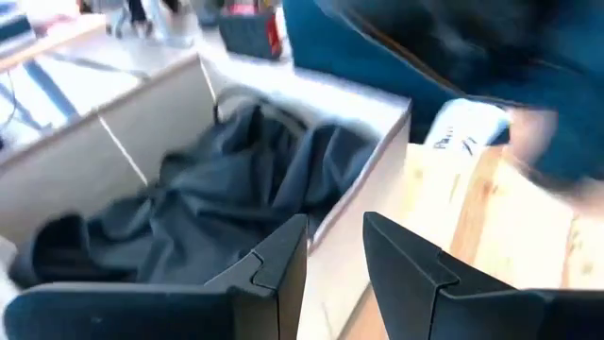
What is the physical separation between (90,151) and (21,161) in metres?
0.057

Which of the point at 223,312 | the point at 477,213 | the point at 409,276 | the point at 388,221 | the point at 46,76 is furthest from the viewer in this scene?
the point at 46,76

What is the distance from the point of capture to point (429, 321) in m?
0.061

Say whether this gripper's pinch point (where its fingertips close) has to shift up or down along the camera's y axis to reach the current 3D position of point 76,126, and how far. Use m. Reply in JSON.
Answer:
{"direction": "up", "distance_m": 0.068}

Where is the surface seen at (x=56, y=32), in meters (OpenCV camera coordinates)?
(-1.026, -0.579, 1.250)

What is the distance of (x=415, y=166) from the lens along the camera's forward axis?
1.530 ft

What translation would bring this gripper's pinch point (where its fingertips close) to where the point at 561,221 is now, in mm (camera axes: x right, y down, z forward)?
(304, 41, 261)

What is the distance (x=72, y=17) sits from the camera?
4.415ft

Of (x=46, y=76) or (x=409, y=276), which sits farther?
(x=46, y=76)

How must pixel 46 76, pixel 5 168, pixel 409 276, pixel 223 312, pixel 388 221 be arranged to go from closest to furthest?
1. pixel 223 312
2. pixel 409 276
3. pixel 388 221
4. pixel 5 168
5. pixel 46 76

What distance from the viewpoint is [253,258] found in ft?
0.232

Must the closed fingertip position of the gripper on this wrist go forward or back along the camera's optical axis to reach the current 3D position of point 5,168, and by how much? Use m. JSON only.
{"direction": "forward", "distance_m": 0.179}

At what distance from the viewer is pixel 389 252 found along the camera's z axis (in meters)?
0.080

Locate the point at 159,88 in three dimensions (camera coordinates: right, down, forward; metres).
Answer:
(-0.180, -0.104, 0.376)

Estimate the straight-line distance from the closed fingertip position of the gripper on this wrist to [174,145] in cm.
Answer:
35.2

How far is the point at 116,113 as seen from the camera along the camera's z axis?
1.126ft

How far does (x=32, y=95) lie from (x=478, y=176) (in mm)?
3437

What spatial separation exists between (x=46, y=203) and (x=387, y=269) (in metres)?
0.381

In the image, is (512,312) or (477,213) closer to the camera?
(512,312)

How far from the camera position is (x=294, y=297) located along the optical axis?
0.076 metres

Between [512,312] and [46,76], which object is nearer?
[512,312]

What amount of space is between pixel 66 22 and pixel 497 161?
1.696 m

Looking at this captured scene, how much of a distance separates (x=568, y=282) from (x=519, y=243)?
57mm

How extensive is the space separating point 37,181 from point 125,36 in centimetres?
389.6

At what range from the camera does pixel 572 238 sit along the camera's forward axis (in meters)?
0.353

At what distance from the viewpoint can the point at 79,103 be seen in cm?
240.9

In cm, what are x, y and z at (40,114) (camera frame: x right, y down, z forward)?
(-210.4, -46.1, 240.8)
